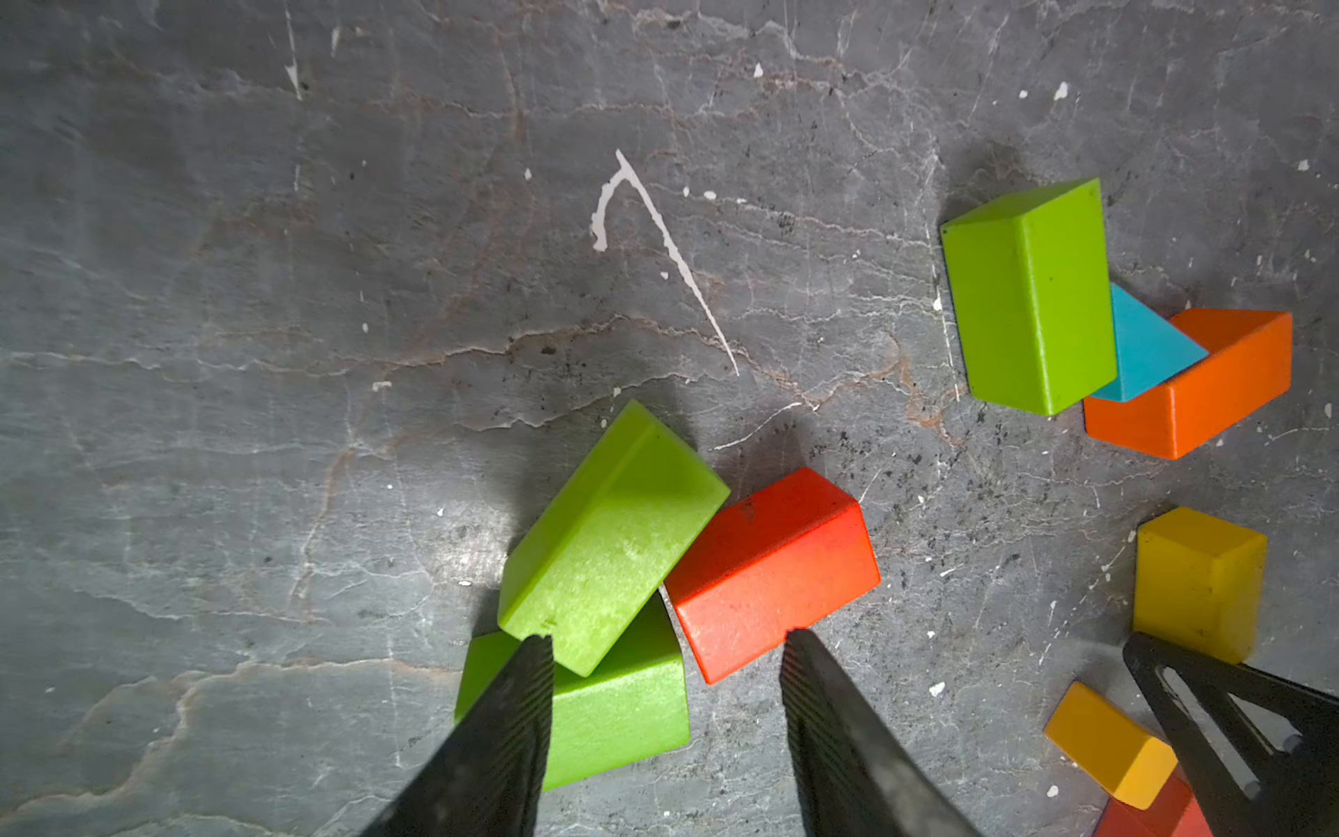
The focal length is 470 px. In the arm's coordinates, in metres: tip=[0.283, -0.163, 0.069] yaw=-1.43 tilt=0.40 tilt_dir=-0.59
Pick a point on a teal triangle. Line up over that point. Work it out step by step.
Teal triangle: at (1155, 353)
Spot straight below the gripper: (639, 593)
Gap right in the picture ≈ 0.170 m
Gap up in the picture ≈ 0.055 m
Picture right, in the arm's axes = (cos(yaw), sin(yaw)) = (cos(-1.43), sin(-1.43)) = (0.140, -0.990)
Picture up, in the arm's axes = (-sin(yaw), cos(yaw)) = (0.990, 0.140)
Move = gap right · picture right + gap up · picture up = 0.170 · (0.140, -0.990) + 0.055 · (0.990, 0.140) = (0.078, -0.161) m
Target = tip + move = (0.283, -0.163) + (0.078, -0.161) = (0.361, -0.324) m
Length of the move = √(0.078² + (-0.161)²) = 0.179 m
Lined up before the move (within 0.02 m)? 0.179 ≥ 0.02, so no
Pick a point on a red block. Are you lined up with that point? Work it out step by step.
Red block: at (778, 562)
Spot straight below the gripper: (639, 593)
Gap right in the picture ≈ 0.040 m
Gap up in the picture ≈ 0.002 m
Picture right, in the arm's axes = (cos(yaw), sin(yaw)) = (cos(-1.43), sin(-1.43)) = (0.140, -0.990)
Picture up, in the arm's axes = (-sin(yaw), cos(yaw)) = (0.990, 0.140)
Move = gap right · picture right + gap up · picture up = 0.040 · (0.140, -0.990) + 0.002 · (0.990, 0.140) = (0.008, -0.039) m
Target = tip + move = (0.283, -0.163) + (0.008, -0.039) = (0.291, -0.202) m
Length of the move = √(0.008² + (-0.039)²) = 0.040 m
Lined up (within 0.02 m)? 0.040 ≥ 0.02, so no
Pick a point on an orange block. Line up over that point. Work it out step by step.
Orange block: at (1141, 431)
Spot straight below the gripper: (639, 593)
Gap right in the picture ≈ 0.189 m
Gap up in the picture ≈ 0.026 m
Picture right, in the arm's axes = (cos(yaw), sin(yaw)) = (cos(-1.43), sin(-1.43)) = (0.140, -0.990)
Picture up, in the arm's axes = (-sin(yaw), cos(yaw)) = (0.990, 0.140)
Move = gap right · picture right + gap up · picture up = 0.189 · (0.140, -0.990) + 0.026 · (0.990, 0.140) = (0.052, -0.183) m
Target = tip + move = (0.283, -0.163) + (0.052, -0.183) = (0.335, -0.346) m
Length of the move = √(0.052² + (-0.183)²) = 0.190 m
Lined up before the move (within 0.02 m)? 0.190 ≥ 0.02, so no
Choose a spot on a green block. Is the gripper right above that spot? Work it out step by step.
Green block: at (1025, 248)
Spot straight below the gripper: (639, 593)
Gap right in the picture ≈ 0.111 m
Gap up in the picture ≈ 0.083 m
Picture right, in the arm's axes = (cos(yaw), sin(yaw)) = (cos(-1.43), sin(-1.43)) = (0.140, -0.990)
Picture up, in the arm's axes = (-sin(yaw), cos(yaw)) = (0.990, 0.140)
Move = gap right · picture right + gap up · picture up = 0.111 · (0.140, -0.990) + 0.083 · (0.990, 0.140) = (0.098, -0.098) m
Target = tip + move = (0.283, -0.163) + (0.098, -0.098) = (0.381, -0.261) m
Length of the move = √(0.098² + (-0.098)²) = 0.139 m
Lined up (within 0.02 m)? 0.139 ≥ 0.02, so no
